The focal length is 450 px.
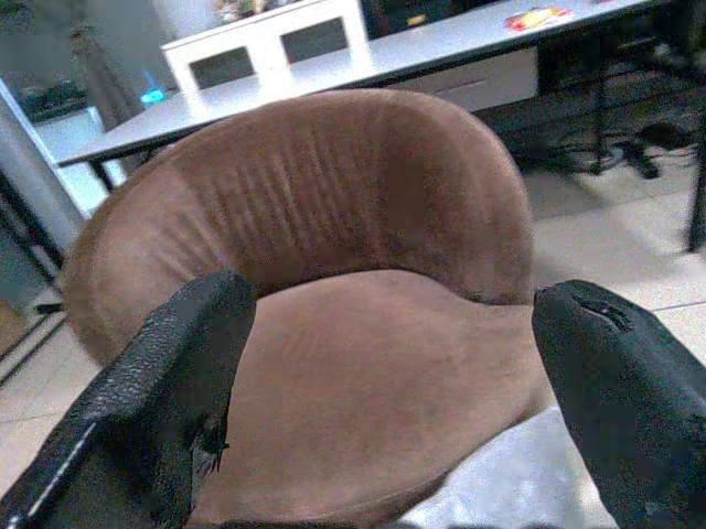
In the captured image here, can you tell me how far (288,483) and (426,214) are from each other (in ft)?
1.624

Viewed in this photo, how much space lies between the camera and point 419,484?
1.847 ft

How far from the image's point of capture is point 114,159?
1.119 metres

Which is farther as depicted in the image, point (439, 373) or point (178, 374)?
point (439, 373)

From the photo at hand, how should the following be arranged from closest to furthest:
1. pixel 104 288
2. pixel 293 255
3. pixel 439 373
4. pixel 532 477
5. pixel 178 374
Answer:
pixel 178 374 → pixel 532 477 → pixel 439 373 → pixel 104 288 → pixel 293 255

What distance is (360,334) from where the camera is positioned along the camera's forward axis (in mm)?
771

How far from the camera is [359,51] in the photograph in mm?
1359

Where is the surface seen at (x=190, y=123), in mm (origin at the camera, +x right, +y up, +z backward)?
(-405, 344, -1086)

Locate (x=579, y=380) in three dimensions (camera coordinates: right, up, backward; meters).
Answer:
(0.041, -0.021, -0.082)

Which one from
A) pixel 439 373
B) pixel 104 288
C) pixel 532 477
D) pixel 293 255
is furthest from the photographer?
pixel 293 255

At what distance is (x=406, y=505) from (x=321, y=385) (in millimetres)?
209

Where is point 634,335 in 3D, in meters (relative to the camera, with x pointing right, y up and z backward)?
(0.044, -0.011, -0.070)

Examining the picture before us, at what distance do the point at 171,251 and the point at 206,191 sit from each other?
0.472 feet

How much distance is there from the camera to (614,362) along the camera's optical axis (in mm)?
71

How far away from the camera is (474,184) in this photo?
72.4cm

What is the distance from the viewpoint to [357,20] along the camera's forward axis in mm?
1506

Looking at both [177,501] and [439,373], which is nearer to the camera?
[177,501]

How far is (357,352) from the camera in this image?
732 mm

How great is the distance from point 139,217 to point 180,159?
0.505 feet

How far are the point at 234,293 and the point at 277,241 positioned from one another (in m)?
0.867

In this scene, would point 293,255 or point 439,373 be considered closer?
point 439,373

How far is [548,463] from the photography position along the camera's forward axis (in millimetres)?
541

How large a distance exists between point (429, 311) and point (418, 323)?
1.64 inches
